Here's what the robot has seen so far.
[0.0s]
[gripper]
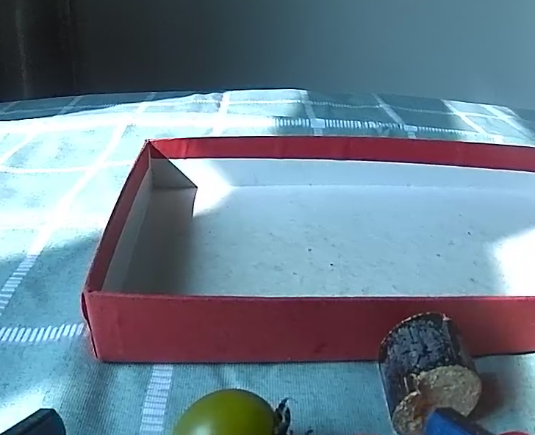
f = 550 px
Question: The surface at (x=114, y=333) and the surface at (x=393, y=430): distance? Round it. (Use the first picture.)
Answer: 0.11 m

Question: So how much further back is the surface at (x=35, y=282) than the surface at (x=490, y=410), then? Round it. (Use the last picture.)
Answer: 0.07 m

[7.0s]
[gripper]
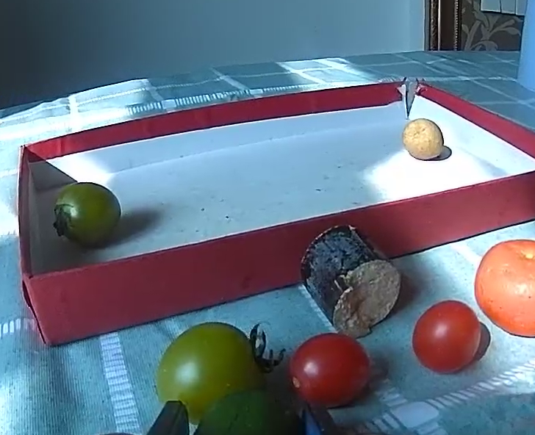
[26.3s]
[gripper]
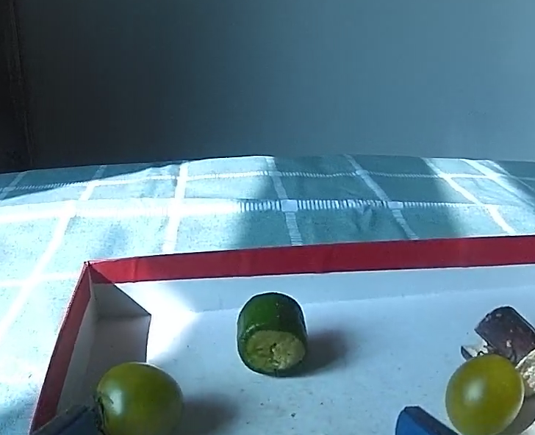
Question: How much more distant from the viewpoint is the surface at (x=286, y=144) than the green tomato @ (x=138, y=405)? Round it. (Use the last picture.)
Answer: 0.97 m

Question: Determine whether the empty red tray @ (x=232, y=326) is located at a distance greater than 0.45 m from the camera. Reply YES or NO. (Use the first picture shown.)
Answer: NO

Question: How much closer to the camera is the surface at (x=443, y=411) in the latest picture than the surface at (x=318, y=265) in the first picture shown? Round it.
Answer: 0.06 m

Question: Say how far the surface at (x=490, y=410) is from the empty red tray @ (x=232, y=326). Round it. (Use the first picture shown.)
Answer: 0.11 m

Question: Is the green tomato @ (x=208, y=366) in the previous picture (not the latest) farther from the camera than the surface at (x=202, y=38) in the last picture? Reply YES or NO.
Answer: NO

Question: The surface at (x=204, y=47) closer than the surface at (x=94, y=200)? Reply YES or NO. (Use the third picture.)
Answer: NO

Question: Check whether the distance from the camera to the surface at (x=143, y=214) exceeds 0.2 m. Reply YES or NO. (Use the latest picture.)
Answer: YES

